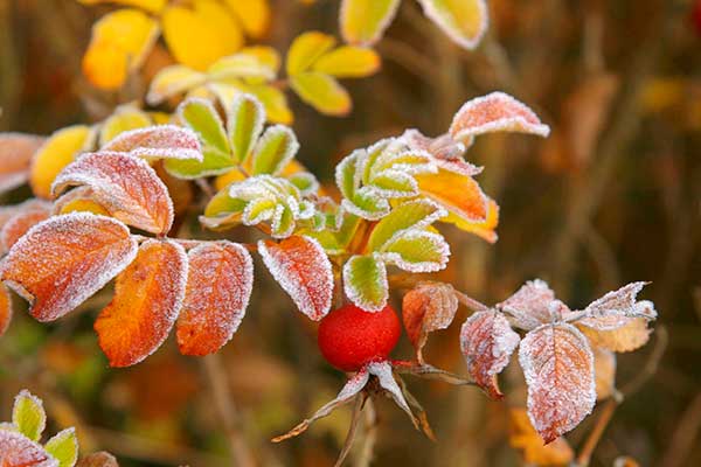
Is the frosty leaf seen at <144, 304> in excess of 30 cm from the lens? Yes
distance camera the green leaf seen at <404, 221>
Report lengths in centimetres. Around 37.0 cm
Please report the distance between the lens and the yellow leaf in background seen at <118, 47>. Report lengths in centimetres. Around 48.8 cm
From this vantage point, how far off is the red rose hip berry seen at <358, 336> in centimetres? Around 36.4 cm
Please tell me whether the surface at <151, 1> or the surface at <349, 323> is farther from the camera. The surface at <151, 1>
